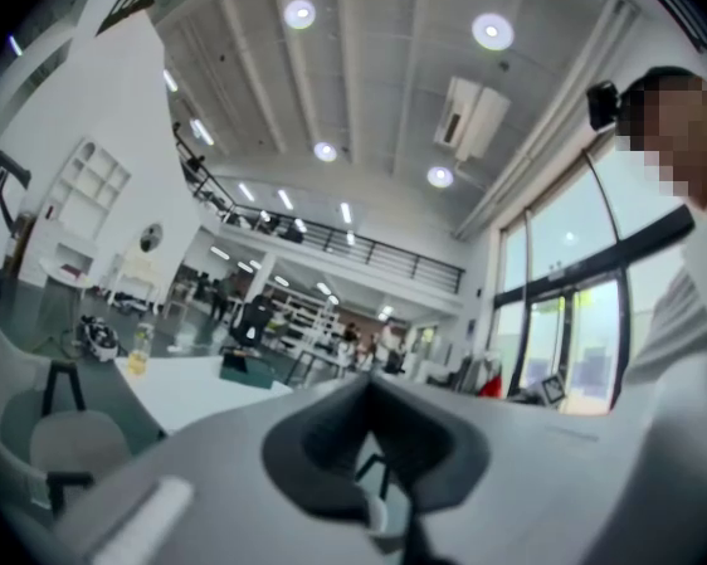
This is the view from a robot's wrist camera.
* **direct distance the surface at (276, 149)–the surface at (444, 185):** 583 centimeters.
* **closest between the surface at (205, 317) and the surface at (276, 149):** The surface at (205, 317).
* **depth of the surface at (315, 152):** 568 centimeters.
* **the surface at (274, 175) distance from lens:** 579 centimeters.
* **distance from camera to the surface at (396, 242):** 489 centimeters.
